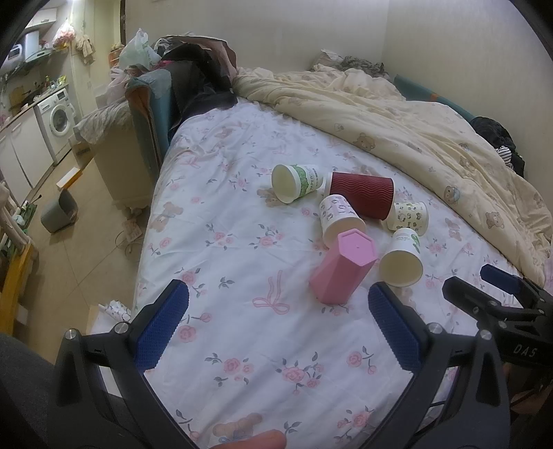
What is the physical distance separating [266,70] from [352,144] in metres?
0.775

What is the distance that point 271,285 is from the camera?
0.279 metres

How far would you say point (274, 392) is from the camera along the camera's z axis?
175 mm

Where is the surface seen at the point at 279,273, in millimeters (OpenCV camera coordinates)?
(3, 73, 293)

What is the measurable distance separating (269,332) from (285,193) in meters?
0.245

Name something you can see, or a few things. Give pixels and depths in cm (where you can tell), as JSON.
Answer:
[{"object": "dark red ribbed cup", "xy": [361, 199], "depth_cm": 35.6}, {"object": "grey bin", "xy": [59, 211]}, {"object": "purple-patterned cup", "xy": [340, 219], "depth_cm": 29.4}, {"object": "green-banded cup", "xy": [296, 181], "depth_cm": 35.8}, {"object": "yellow bear-print cup", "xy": [410, 216], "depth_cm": 33.8}, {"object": "armchair", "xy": [166, 104], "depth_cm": 44.5}]

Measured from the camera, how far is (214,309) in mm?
234

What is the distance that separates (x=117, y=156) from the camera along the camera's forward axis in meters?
0.622

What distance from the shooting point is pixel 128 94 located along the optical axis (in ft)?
1.088

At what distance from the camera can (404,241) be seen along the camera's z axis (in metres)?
0.279

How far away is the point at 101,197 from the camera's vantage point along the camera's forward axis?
102.6 centimetres

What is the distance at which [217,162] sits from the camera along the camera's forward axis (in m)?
0.452

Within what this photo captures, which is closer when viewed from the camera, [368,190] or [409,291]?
[409,291]

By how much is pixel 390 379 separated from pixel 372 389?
27mm

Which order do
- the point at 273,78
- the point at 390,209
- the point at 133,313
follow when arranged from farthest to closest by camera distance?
1. the point at 273,78
2. the point at 390,209
3. the point at 133,313

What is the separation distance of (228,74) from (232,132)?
712mm

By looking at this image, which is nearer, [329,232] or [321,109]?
[329,232]

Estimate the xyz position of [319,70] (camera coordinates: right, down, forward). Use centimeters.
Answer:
(26.8, -97.3, 110.6)
